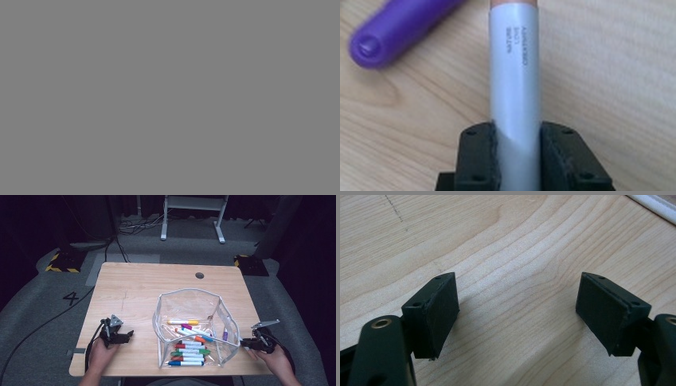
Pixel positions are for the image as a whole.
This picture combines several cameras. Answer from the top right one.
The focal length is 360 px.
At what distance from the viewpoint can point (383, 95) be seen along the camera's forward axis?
13.5cm

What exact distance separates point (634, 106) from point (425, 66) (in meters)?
0.078

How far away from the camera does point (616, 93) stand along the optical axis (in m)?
0.130

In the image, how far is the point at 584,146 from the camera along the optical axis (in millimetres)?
87

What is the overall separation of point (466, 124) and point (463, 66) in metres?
0.023

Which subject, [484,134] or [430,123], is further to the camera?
[430,123]

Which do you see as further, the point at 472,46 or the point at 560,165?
the point at 472,46

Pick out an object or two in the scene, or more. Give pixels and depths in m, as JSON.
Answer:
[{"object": "purple-capped marker", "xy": [414, 10], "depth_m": 0.130}]

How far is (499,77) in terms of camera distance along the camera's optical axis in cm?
9.9

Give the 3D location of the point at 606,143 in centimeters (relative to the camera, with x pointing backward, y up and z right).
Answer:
(-12.6, -1.7, 3.4)

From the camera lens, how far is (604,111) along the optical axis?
0.128 meters

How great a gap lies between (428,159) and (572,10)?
0.077 meters

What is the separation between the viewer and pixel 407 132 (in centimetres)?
13.1

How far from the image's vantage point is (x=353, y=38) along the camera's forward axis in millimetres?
127

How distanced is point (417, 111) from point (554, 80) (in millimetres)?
52

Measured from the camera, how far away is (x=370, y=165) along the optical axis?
0.128 m

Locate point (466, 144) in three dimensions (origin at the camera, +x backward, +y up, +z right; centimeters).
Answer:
(-8.8, -1.2, -1.0)
